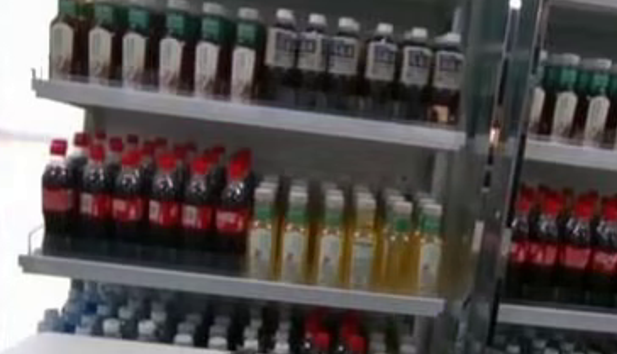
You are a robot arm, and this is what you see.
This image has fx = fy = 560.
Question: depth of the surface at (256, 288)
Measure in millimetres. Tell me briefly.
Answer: Roughly 1150 millimeters from the viewpoint.

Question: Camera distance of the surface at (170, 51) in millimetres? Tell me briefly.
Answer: Estimated at 1173 millimeters.

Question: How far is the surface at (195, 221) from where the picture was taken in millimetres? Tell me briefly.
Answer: Roughly 1164 millimeters.

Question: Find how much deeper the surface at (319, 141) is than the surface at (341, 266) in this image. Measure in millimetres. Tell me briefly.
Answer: 300 millimeters, approximately.

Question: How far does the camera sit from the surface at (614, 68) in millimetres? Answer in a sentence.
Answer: That's 1228 millimeters.

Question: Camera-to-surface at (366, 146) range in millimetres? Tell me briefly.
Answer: 1492 millimeters or so.

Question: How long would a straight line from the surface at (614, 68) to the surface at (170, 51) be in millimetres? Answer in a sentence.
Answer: I get 962 millimeters.

